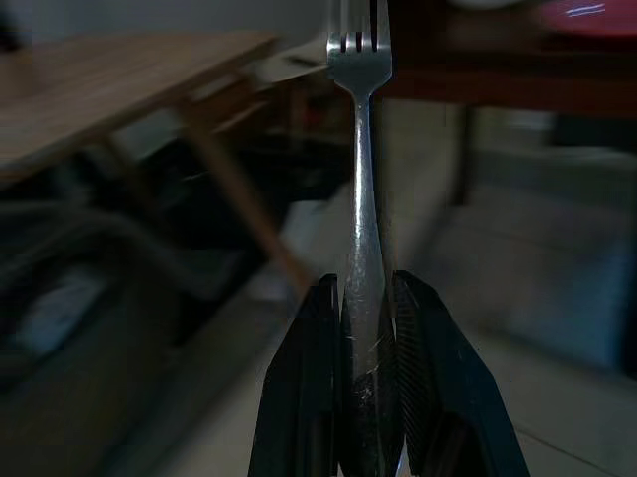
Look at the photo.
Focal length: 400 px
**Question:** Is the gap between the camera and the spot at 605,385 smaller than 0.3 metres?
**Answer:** no

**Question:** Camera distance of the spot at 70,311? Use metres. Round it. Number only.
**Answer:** 0.64

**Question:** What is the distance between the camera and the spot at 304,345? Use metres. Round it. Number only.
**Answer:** 0.08

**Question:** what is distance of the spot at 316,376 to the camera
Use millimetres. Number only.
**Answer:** 70

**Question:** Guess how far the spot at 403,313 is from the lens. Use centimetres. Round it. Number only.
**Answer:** 9

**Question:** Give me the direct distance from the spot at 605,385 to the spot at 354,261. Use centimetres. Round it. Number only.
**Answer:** 92

